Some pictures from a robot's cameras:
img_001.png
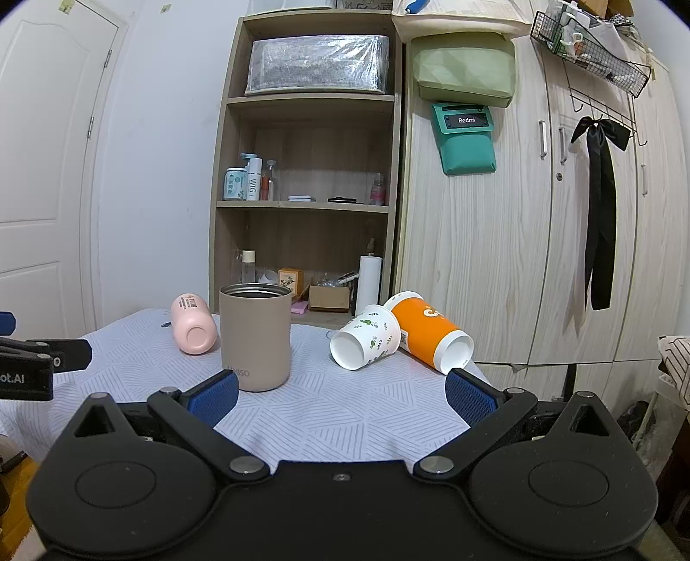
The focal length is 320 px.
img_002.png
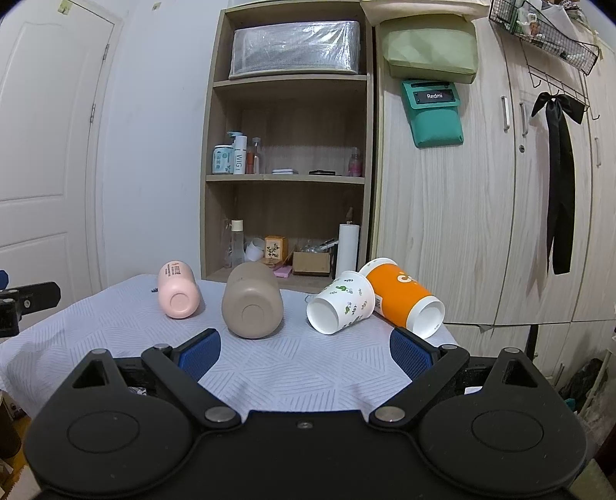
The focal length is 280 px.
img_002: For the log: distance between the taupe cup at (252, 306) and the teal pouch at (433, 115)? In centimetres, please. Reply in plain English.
The Euclidean distance from the taupe cup at (252, 306) to the teal pouch at (433, 115) measures 60.6 centimetres.
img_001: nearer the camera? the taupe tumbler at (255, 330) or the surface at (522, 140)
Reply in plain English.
When the taupe tumbler at (255, 330) and the surface at (522, 140) are compared by distance to the camera, the closer is the taupe tumbler at (255, 330).
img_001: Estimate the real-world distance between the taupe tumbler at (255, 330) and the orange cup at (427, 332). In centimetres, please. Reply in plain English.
The actual distance between the taupe tumbler at (255, 330) and the orange cup at (427, 332) is close to 22.7 centimetres.
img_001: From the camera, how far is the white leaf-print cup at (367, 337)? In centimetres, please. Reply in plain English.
Relative to the camera, the white leaf-print cup at (367, 337) sits at a depth of 39.1 centimetres.
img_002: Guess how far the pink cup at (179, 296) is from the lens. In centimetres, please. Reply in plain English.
The distance from the camera to the pink cup at (179, 296) is 36.3 centimetres.
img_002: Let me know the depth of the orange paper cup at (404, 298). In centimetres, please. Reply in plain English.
The distance from the camera to the orange paper cup at (404, 298) is 37.0 centimetres.
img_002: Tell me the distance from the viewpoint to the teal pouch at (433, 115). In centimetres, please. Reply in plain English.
In camera coordinates, the teal pouch at (433, 115) has a depth of 57.2 centimetres.
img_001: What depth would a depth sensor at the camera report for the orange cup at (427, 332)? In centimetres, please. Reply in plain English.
The orange cup at (427, 332) sits 41.4 centimetres from the camera.
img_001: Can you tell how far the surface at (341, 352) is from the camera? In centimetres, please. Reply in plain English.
Seen from the camera, the surface at (341, 352) lies at a depth of 40.7 centimetres.
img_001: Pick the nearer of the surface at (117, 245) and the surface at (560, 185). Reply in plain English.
Of the surface at (117, 245) and the surface at (560, 185), the shallower in depth is the surface at (560, 185).
